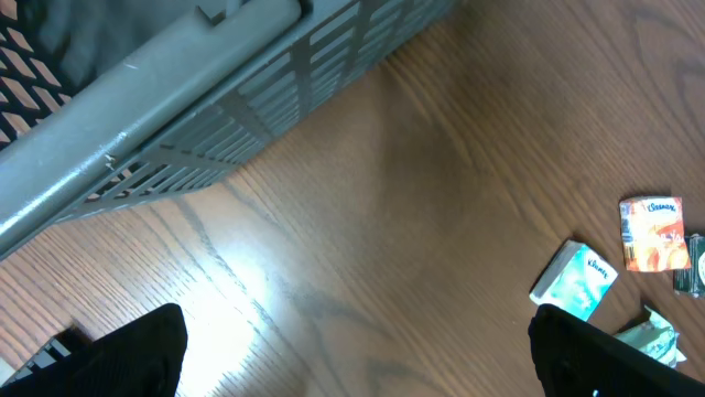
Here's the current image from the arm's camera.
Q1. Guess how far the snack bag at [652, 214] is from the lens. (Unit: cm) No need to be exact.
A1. 35 centimeters

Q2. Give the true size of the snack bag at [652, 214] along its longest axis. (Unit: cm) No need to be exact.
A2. 7 centimeters

